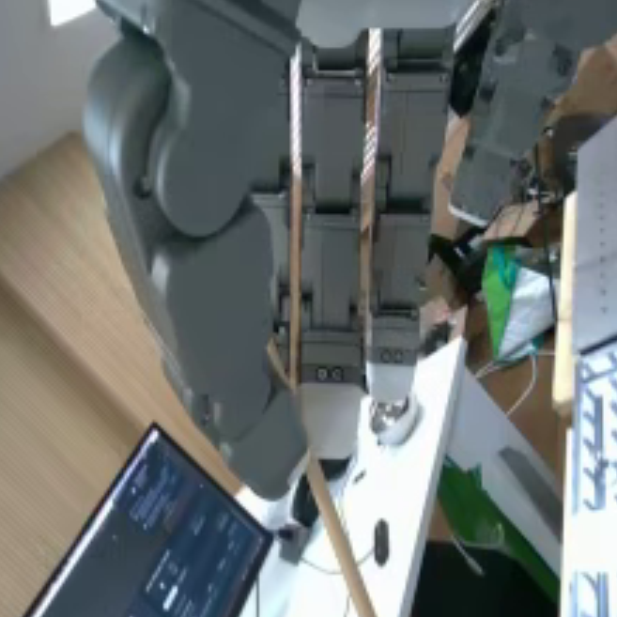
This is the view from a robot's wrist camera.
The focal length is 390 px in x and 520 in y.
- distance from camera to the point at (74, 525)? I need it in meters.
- 2.22 m
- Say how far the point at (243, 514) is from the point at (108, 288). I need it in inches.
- 80 in
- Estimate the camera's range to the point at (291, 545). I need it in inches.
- 30 in
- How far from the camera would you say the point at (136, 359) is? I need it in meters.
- 2.44 m
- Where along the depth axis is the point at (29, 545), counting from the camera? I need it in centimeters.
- 210 cm
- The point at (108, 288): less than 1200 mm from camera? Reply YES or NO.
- NO
